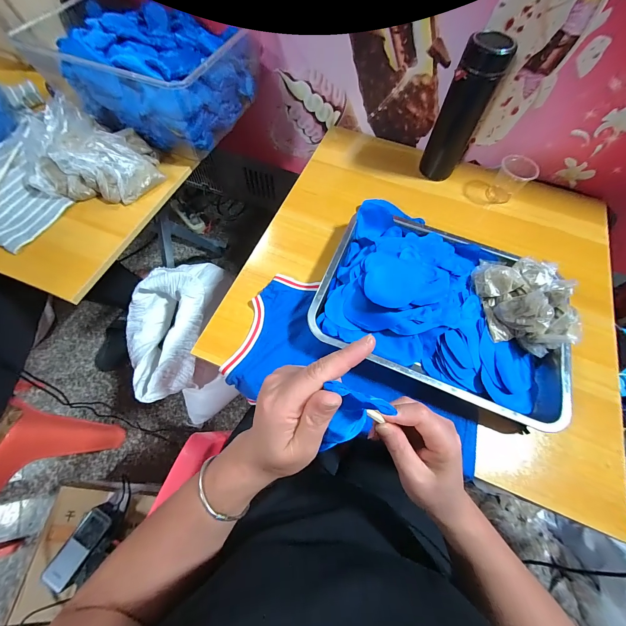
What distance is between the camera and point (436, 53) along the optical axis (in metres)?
0.55

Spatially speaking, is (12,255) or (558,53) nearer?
(12,255)

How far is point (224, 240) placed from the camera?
1.20 metres

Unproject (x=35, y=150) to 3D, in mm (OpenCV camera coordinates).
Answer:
(-486, -285, 490)

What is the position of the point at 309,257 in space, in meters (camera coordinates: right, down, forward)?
(-0.006, -0.099, 0.500)

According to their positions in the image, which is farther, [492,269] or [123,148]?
[123,148]

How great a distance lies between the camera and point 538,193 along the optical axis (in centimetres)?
70.4

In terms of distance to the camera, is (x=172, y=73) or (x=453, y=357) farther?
(x=172, y=73)

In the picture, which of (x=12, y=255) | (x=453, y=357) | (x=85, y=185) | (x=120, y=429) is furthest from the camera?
(x=120, y=429)

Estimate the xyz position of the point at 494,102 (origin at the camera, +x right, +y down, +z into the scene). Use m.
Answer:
(0.373, -0.433, 0.575)

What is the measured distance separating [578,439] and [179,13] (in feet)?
3.67

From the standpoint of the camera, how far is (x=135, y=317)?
28.16 inches

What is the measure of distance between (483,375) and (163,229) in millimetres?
803

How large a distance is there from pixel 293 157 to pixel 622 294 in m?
1.36

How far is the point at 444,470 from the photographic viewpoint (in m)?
0.23

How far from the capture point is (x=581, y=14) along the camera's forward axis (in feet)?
1.53

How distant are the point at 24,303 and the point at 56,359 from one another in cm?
53.8

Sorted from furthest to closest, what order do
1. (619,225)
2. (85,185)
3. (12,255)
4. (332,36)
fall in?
(619,225) → (332,36) → (85,185) → (12,255)

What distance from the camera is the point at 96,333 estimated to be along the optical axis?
975 mm

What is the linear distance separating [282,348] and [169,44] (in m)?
0.64

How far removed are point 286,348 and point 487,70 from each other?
563mm

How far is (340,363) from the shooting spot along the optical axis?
6.72 inches

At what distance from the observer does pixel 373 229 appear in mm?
498
